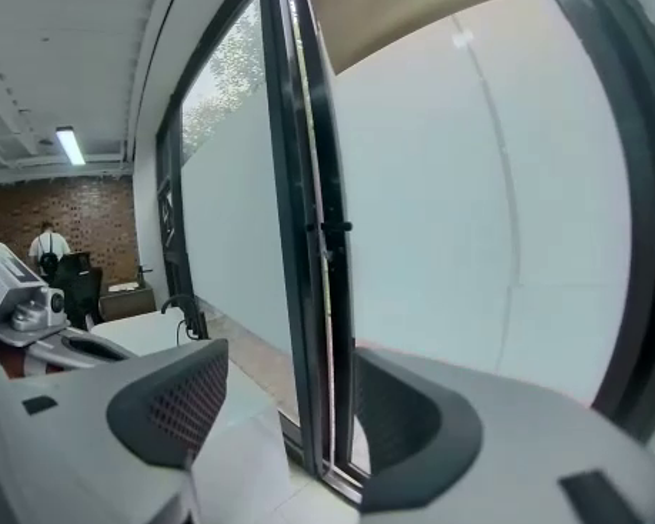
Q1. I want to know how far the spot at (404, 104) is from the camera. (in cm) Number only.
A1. 43.2

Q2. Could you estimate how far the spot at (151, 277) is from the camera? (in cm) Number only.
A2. 237.0

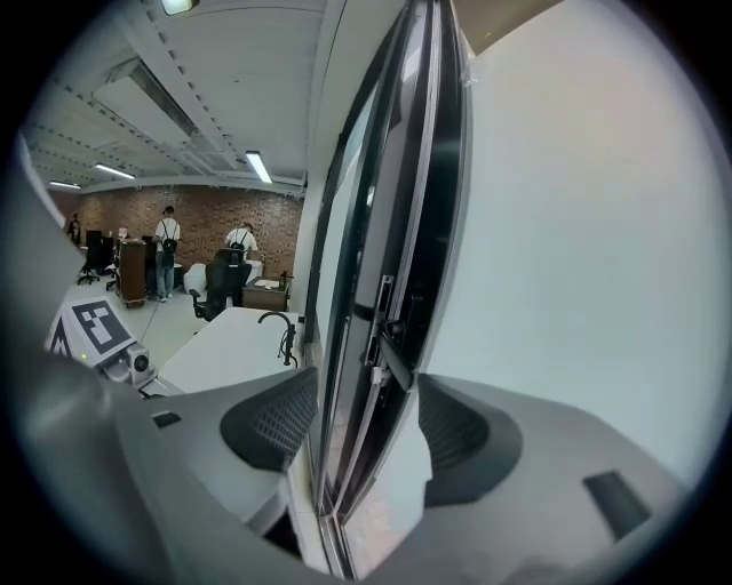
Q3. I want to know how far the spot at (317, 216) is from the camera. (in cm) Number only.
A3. 280.4

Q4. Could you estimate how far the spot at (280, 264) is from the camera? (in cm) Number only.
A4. 389.5

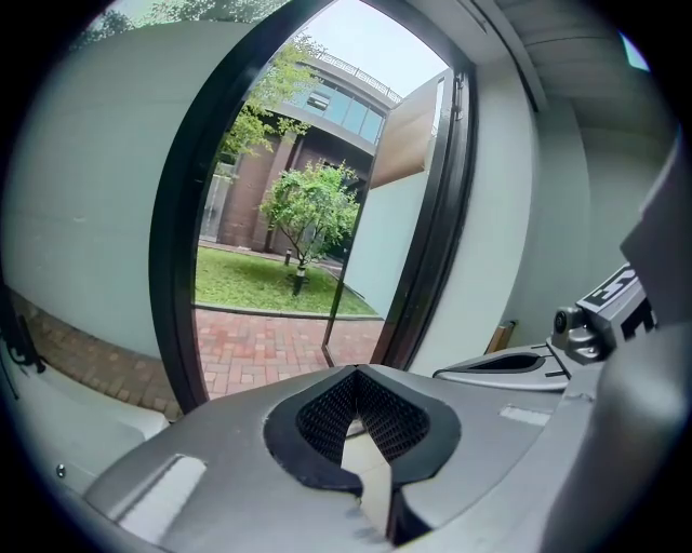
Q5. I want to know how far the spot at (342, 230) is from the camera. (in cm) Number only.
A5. 348.7

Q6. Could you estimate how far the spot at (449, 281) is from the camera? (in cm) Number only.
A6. 62.2

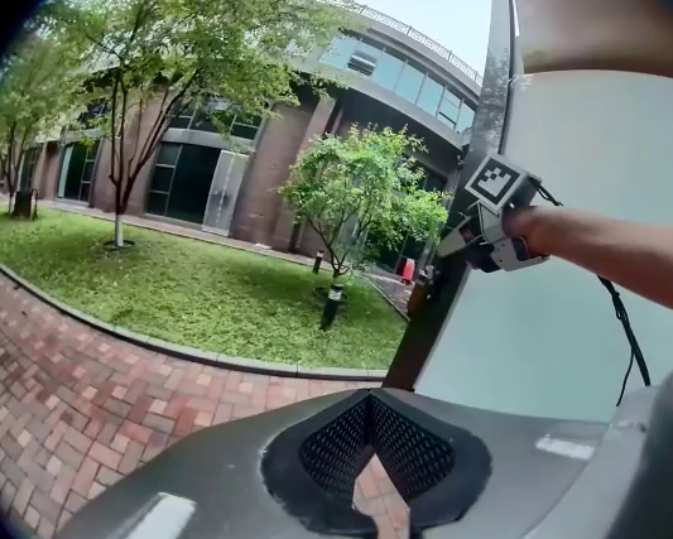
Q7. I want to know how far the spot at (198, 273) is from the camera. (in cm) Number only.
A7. 250.9

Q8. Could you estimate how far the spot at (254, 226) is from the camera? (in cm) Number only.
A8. 587.1

